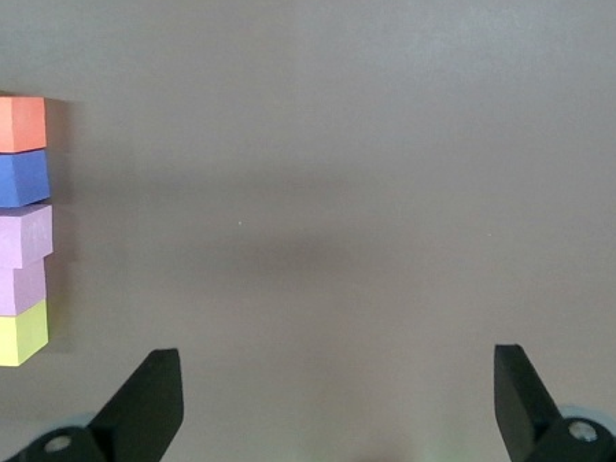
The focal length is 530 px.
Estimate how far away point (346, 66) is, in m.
0.637
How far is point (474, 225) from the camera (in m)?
0.665
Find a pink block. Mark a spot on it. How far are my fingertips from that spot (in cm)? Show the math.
Where the fingertips would meet: at (338, 355), depth ~ 16.4 cm
Pink block: at (8, 236), depth ~ 60.4 cm
Forward = object depth - fingertip depth = 60.4 - 16.4 = 44.0 cm
Right of the fingertips ~ -40.8 cm
Down from the fingertips ~ 2.5 cm
Straight-line distance = sqrt(forward**2 + right**2 + down**2) = sqrt(44.0**2 + (-40.8)**2 + 2.5**2) = 60.1 cm
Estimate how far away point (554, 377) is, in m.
0.693
